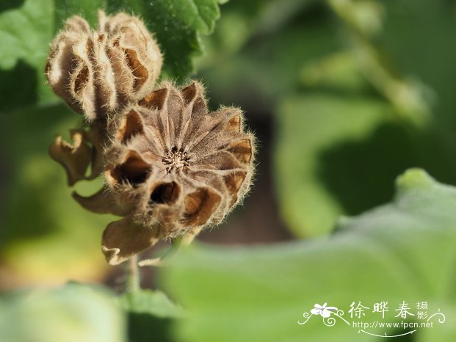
**Need depth of the second dried seed pod at pixel (103, 64) from the camera.**
Around 14 centimeters.

**distance from camera to pixel (189, 212)?**
Around 14 centimeters.

**Estimate the camera's range to pixel (87, 12).**
Around 16 centimeters.

**Tell me the distance between the second dried seed pod at pixel (103, 64) and pixel (189, 212).**
Around 2 centimeters.

**I'd like to know the distance between pixel (148, 4) and pixel (87, 12).**
Around 1 centimeter.

**Depth estimate for pixel (148, 4), please.**
Around 16 centimeters.

**What's the distance to pixel (128, 86) from the camera position?**
Around 15 centimeters.

